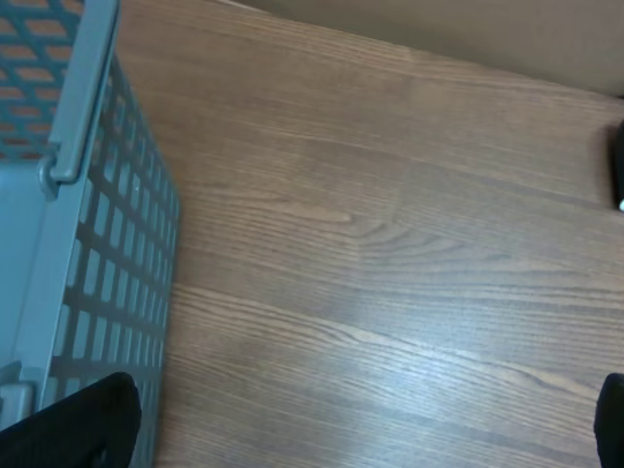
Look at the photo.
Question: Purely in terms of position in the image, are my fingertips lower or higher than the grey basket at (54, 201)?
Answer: The fingertips are lower in the image.

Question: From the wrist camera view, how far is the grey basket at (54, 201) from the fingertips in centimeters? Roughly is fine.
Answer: Around 19 cm, I'd say.

